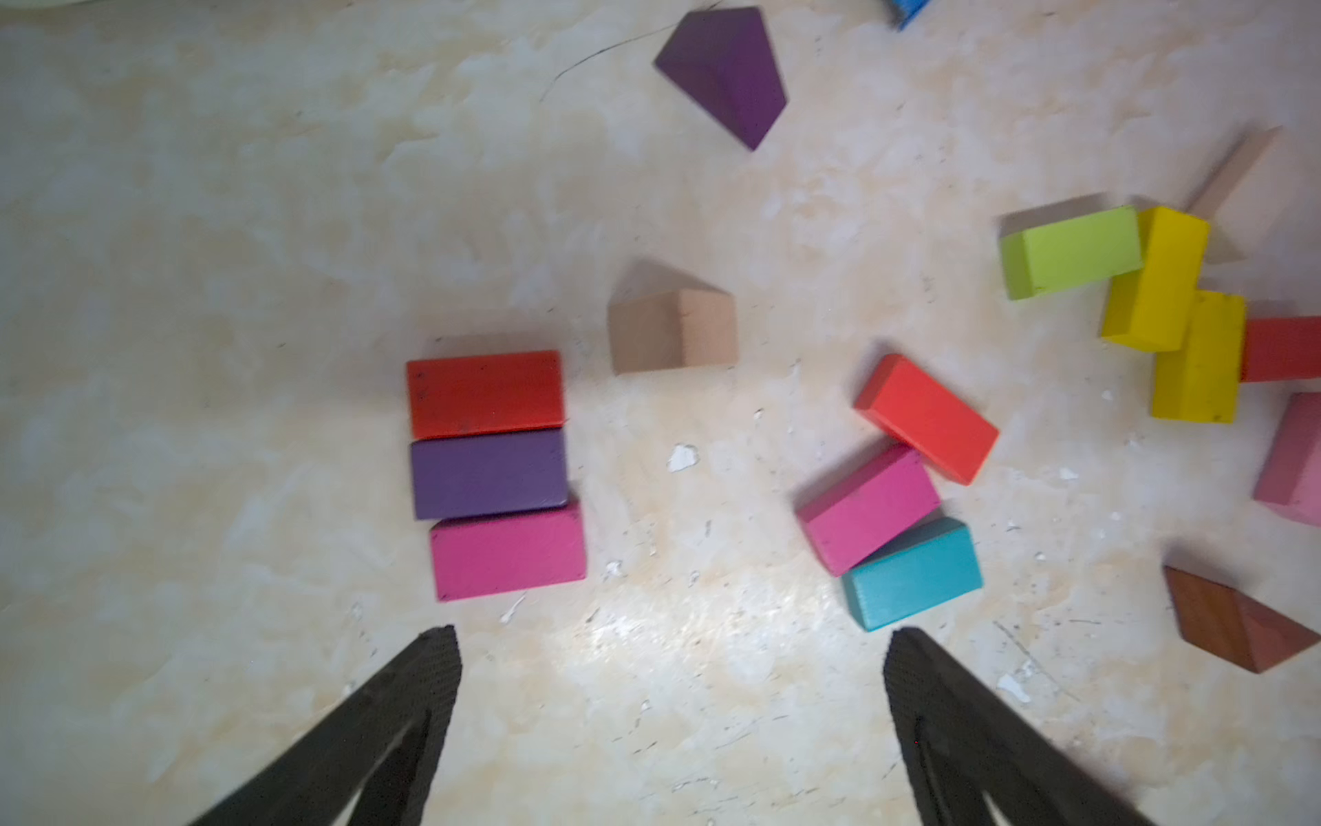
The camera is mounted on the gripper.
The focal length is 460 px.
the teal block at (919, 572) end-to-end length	6 cm.
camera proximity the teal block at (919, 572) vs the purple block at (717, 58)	The purple block.
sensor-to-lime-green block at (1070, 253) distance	22 cm.
